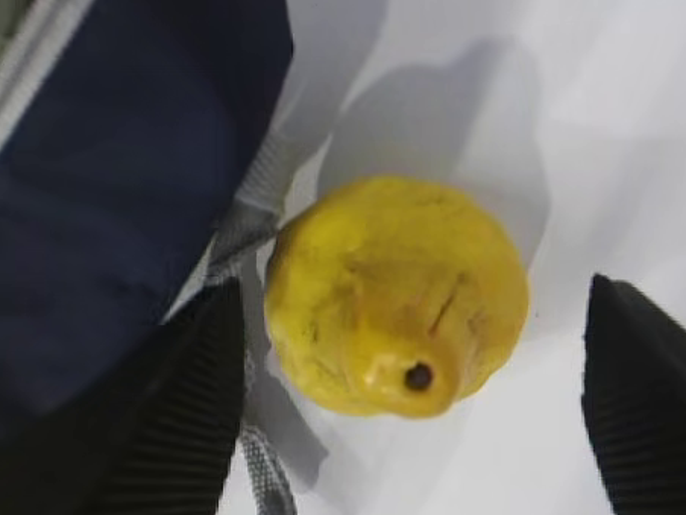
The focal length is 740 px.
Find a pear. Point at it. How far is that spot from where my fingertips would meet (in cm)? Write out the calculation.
Where the fingertips would meet: at (408, 332), depth ≈ 12.1 cm
Pear: at (395, 293), depth ≈ 19.5 cm
Ahead = object depth - fingertip depth = 19.5 - 12.1 = 7.4 cm
Right of the fingertips ≈ -0.4 cm
Down from the fingertips ≈ 0.5 cm
Total distance = √(ahead² + right² + down²) = √(7.4² + (-0.4)² + 0.5²) = 7.4 cm
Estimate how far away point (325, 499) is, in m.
0.270
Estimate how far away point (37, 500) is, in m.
0.065
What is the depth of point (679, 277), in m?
0.246
